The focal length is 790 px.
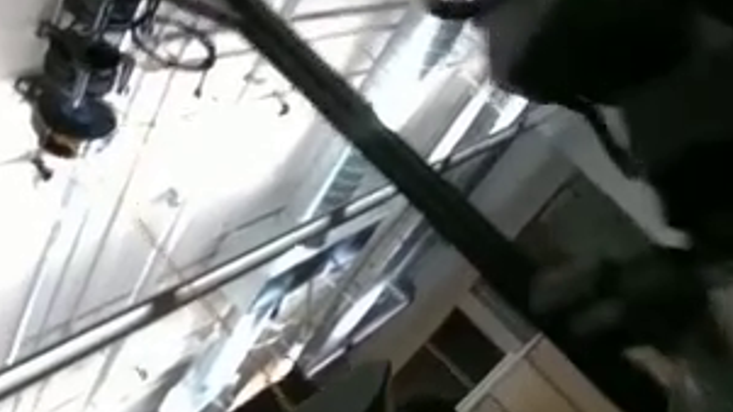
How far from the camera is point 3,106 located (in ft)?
10.223

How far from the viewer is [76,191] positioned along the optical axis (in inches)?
146.60

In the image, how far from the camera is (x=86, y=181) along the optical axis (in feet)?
12.119

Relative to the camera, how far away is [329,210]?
5122mm

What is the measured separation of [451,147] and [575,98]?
16.397 ft

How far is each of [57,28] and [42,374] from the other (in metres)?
1.260

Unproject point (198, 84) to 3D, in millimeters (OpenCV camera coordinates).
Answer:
(-743, -543, 3704)

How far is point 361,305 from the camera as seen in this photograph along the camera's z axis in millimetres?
5484

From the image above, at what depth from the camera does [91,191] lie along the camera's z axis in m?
3.763

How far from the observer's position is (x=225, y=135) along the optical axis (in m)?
4.156

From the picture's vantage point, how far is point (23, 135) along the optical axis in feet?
10.801

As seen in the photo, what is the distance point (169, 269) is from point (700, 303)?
4.612 m

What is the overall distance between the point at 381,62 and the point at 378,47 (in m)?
0.088

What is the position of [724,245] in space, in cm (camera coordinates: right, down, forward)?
(14.1, 1.5, 29.6)

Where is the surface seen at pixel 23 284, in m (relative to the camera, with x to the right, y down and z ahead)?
(-1.627, 0.381, 3.950)

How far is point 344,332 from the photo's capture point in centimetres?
548.5

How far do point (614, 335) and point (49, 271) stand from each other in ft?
13.112

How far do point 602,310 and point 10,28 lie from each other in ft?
9.663
